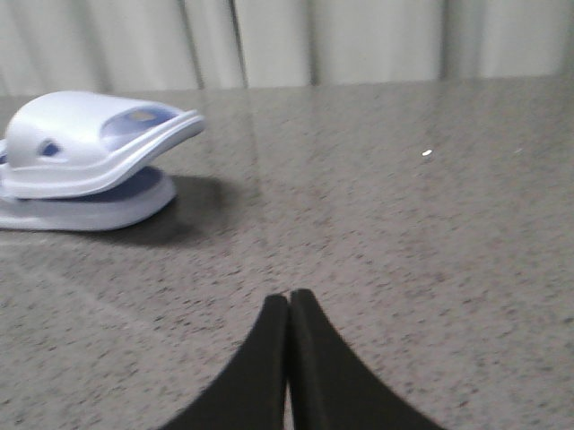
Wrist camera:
> Which is the closer of the two, pixel [237, 186] or pixel [91, 374]?
Looking at pixel [237, 186] and pixel [91, 374], what sits nearer the lens is pixel [91, 374].
> Tell me by how much pixel [272, 16] is farther from the camera than pixel [371, 171]. Round it.
The distance from the camera to pixel [272, 16] minus the distance to pixel [371, 171] comes out to 0.19 m.
> Is pixel [288, 313] nearer the camera than pixel [333, 272], or is it the reverse?
Checking pixel [288, 313] against pixel [333, 272], the one with less depth is pixel [288, 313].
> Report the depth value at pixel [13, 254]. Round it.
Pixel [13, 254] lies at roughly 0.33 m from the camera.
> So how far is pixel [333, 272] from pixel [272, 16]? Round it.
Taking depth into account, pixel [333, 272] and pixel [272, 16] are 0.42 m apart.
> Any idea how far pixel [13, 254] is from pixel [237, 186]? Round it.
The direct distance between pixel [13, 254] and pixel [237, 186] works out to 0.18 m.
> how far pixel [371, 171] from pixel [91, 374]
Round it.
Pixel [371, 171] and pixel [91, 374] sit about 0.26 m from each other.
